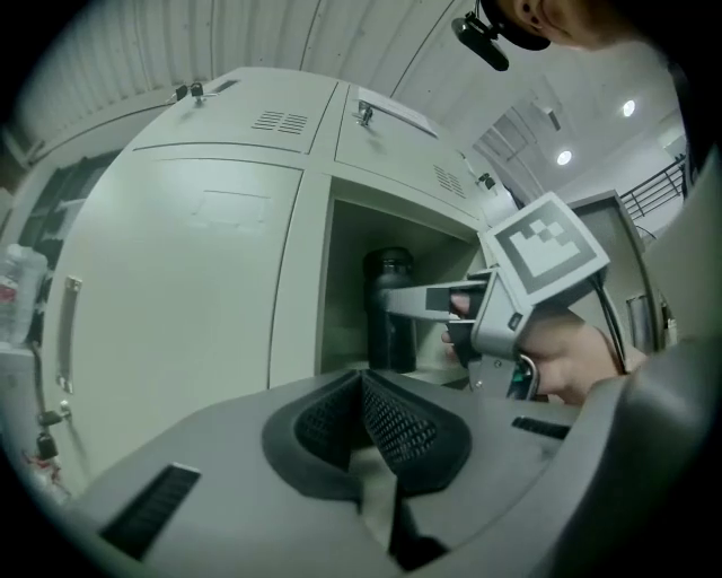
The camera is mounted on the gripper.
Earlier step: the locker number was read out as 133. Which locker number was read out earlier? The locker number read out earlier was 133.
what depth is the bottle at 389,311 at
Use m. 0.183 metres
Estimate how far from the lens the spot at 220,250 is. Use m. 0.107 metres
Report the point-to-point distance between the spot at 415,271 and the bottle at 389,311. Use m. 0.287 metres
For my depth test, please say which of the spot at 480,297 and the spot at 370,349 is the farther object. the spot at 370,349
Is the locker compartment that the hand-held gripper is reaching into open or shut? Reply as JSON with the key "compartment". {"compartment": "open"}
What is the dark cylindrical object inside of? The dark cylindrical object is inside a compartment of the pale metal cabinet.
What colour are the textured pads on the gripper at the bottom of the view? Black
